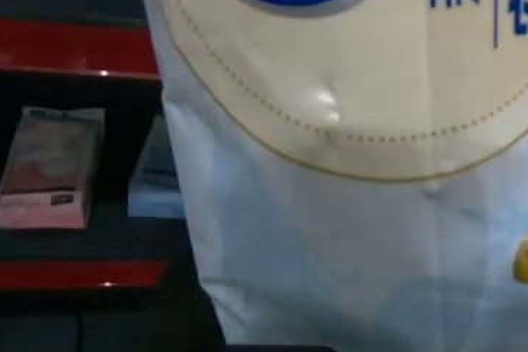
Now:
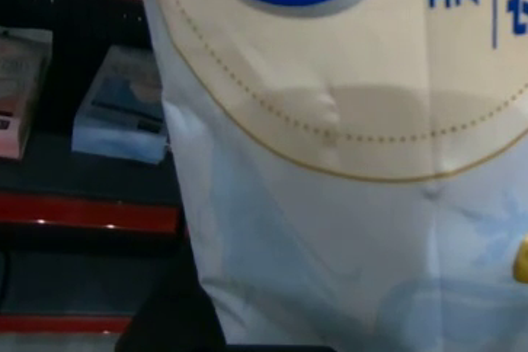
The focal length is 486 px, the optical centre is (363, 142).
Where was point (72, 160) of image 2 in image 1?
[130, 226]
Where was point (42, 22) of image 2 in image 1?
[95, 103]
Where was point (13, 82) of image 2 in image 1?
[74, 159]
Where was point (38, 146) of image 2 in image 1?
[99, 215]
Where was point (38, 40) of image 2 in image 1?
[92, 117]
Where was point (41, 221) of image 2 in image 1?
[107, 284]
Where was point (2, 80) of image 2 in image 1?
[64, 159]
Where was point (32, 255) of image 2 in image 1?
[102, 316]
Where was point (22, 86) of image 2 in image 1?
[82, 162]
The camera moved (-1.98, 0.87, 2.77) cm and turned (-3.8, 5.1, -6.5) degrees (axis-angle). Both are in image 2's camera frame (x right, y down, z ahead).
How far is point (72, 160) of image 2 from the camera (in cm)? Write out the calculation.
Match in image 1: (130, 226)
Lens distortion: small
Without the rotation = (130, 226) rotated by (3.8, -5.1, 6.5) degrees = (70, 166)
Parallax in y = 166 - 160 = 6 px, too small to triangulate
Depth by eye ~ 65.2 cm
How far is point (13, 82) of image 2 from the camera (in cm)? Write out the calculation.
Match in image 1: (74, 159)
Lens distortion: small
Without the rotation = (74, 159) rotated by (3.8, -5.1, 6.5) degrees = (13, 89)
Parallax in y = 89 - 82 = 7 px, too small to triangulate
Depth by eye ~ 64.5 cm
